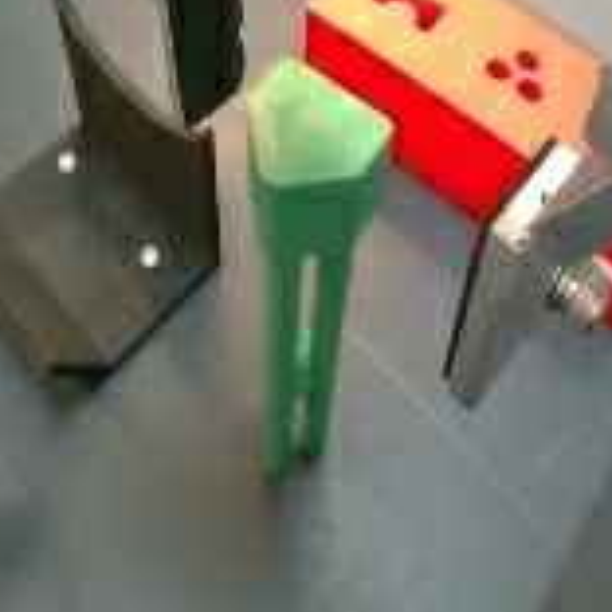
i need the depth for point (60, 143) Answer: Estimated at 36.8 centimeters.
i need the depth for point (319, 154) Answer: Estimated at 17.3 centimeters.
i need the depth for point (304, 366) Answer: Estimated at 25.0 centimeters.
i need the depth for point (237, 390) Answer: Estimated at 31.0 centimeters.
i need the depth for point (49, 366) Answer: Estimated at 26.9 centimeters.
i need the depth for point (449, 80) Answer: Estimated at 34.7 centimeters.
Compute the depth of point (143, 225) in camera coordinates. Answer: 34.4 centimeters from the camera.
